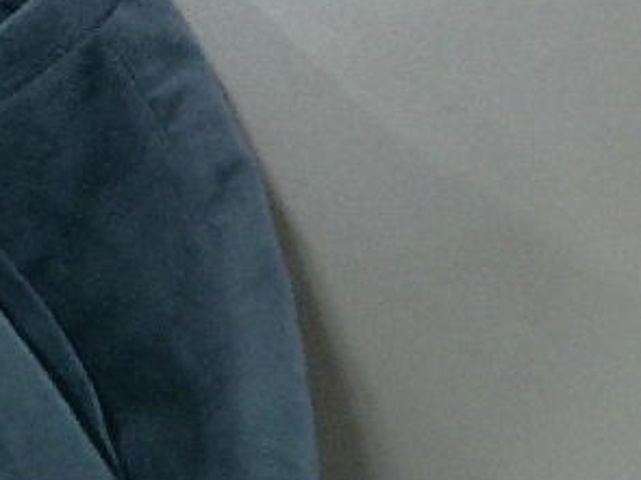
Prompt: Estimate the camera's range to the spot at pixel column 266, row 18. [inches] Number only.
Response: 9.2

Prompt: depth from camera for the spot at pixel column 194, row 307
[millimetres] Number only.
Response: 220

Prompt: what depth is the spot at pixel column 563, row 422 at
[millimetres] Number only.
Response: 229

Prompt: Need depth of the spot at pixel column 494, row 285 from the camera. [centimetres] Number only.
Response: 23.0

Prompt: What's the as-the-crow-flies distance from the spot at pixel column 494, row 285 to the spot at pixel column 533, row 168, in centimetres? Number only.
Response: 2.8

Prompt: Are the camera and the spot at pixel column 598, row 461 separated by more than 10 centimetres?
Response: Yes

